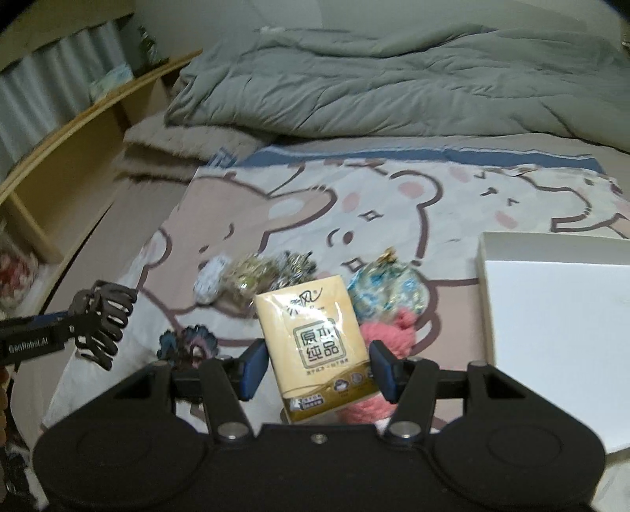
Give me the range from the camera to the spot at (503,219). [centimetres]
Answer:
39.6 cm
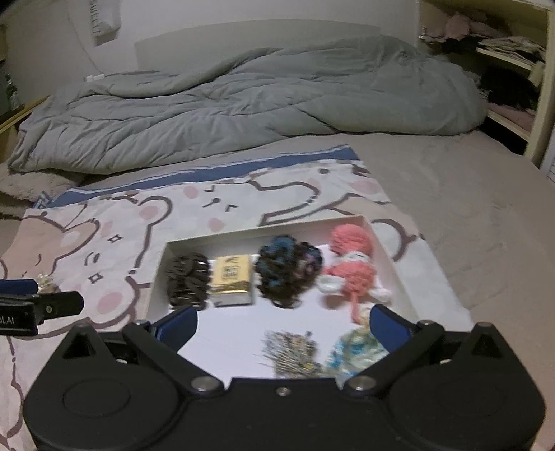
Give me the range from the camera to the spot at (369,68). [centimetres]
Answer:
91.0 cm
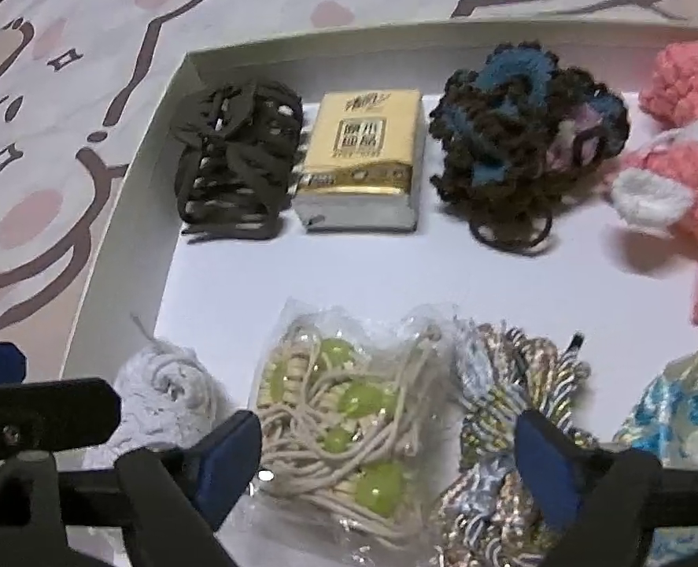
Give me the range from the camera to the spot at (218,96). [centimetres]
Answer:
28.3 cm
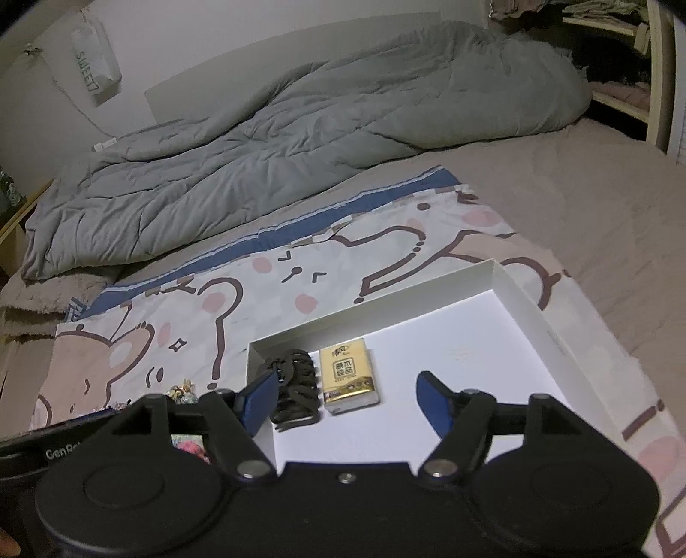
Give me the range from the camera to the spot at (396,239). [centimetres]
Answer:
50.5 cm
